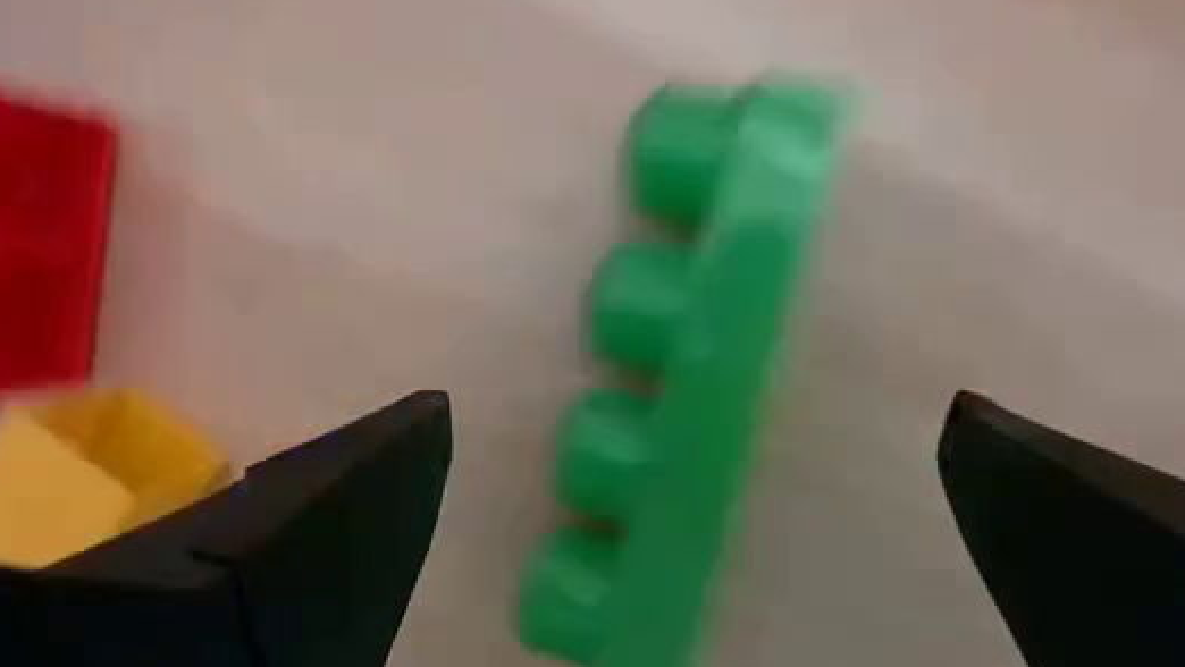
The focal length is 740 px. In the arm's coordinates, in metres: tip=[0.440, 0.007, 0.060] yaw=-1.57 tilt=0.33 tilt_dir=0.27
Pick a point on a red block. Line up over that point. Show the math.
Red block: pixel (5, 155)
Going straight down, the gripper lands at: (702, 378)
Error right in the picture ≈ -0.146 m
Error up in the picture ≈ 0.044 m
Picture right, in the arm's axes = (cos(yaw), sin(yaw)) = (cos(-1.57), sin(-1.57)) = (0.001, -1.000)
Picture up, in the arm's axes = (-sin(yaw), cos(yaw)) = (1.000, 0.001)
Move = error right · picture right + error up · picture up = -0.146 · (0.001, -1.000) + 0.044 · (1.000, 0.001) = (0.044, 0.146) m
Goal = tip + move = (0.440, 0.007) + (0.044, 0.146) = (0.484, 0.153) m
Distance to move = √(0.044² + 0.146²) = 0.152 m
Already lined up (within 0.02 m)? 0.152 ≥ 0.02, so no
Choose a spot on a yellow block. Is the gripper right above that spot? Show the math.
Yellow block: pixel (96, 461)
Going straight down, the gripper lands at: (702, 378)
Error right in the picture ≈ -0.138 m
Error up in the picture ≈ -0.024 m
Picture right, in the arm's axes = (cos(yaw), sin(yaw)) = (cos(-1.57), sin(-1.57)) = (0.001, -1.000)
Picture up, in the arm's axes = (-sin(yaw), cos(yaw)) = (1.000, 0.001)
Move = error right · picture right + error up · picture up = -0.138 · (0.001, -1.000) + (-0.024) · (1.000, 0.001) = (-0.024, 0.138) m
Goal = tip + move = (0.440, 0.007) + (-0.024, 0.138) = (0.416, 0.145) m
Distance to move = √((-0.024)² + 0.138²) = 0.140 m
Lined up (within 0.02 m)? 0.140 ≥ 0.02, so no
